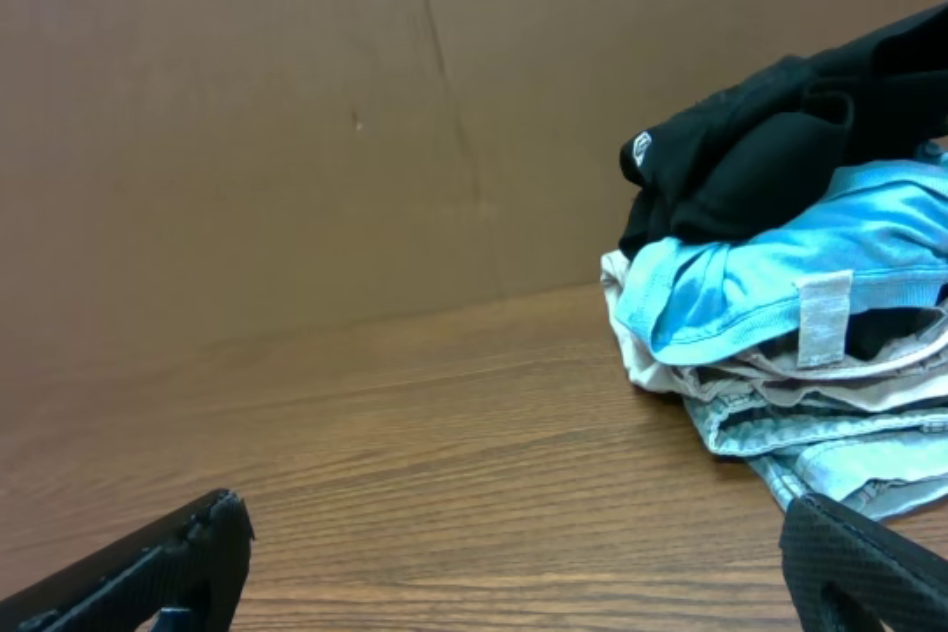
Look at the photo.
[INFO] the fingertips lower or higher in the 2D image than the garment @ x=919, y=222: Lower.
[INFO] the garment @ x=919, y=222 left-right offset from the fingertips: Right by 20.1 cm.
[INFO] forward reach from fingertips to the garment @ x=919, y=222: 20.5 cm.
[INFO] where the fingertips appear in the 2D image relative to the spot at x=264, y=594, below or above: Above.
